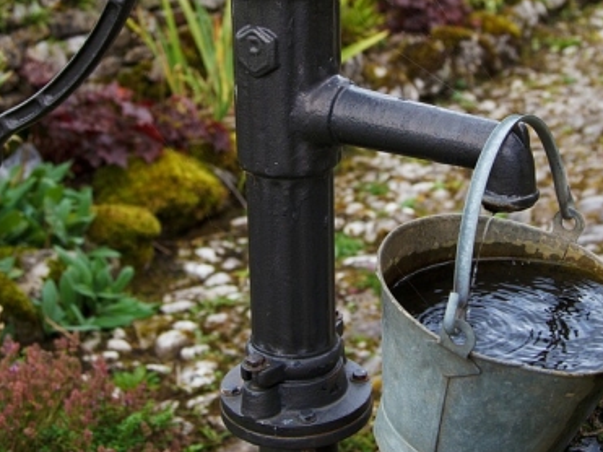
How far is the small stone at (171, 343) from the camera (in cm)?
385.7
